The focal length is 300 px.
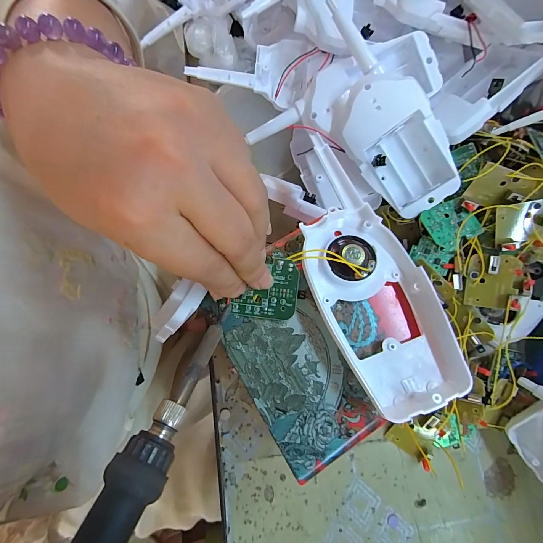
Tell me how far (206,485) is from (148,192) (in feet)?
1.145

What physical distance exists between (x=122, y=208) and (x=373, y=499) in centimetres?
26.5

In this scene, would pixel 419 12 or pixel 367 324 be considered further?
pixel 419 12

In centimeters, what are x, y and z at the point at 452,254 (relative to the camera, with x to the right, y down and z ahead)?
(14.8, -1.4, 24.2)

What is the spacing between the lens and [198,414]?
35.0 cm

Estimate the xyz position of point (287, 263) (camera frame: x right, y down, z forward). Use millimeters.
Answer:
(9, -5, 164)

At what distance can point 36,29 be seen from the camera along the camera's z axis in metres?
0.122

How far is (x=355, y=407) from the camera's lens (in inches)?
6.10

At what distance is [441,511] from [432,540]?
0.067 ft

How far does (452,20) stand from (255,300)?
26.9cm

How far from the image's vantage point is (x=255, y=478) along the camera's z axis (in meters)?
0.226

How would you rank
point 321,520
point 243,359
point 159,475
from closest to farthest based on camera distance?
1. point 159,475
2. point 243,359
3. point 321,520

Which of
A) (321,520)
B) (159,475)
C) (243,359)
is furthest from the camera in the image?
(321,520)

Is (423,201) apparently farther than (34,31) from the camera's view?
Yes

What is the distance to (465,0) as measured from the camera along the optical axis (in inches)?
8.98

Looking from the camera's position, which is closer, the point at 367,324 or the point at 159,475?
the point at 159,475

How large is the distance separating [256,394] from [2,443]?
15.4cm

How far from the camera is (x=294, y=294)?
0.163 metres

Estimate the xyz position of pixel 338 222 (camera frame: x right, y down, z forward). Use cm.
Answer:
(4.1, -3.0, 18.2)

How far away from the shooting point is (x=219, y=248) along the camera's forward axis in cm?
12.0

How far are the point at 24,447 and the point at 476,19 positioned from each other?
0.441 meters

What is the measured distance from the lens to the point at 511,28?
208 millimetres

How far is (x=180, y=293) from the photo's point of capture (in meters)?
0.159
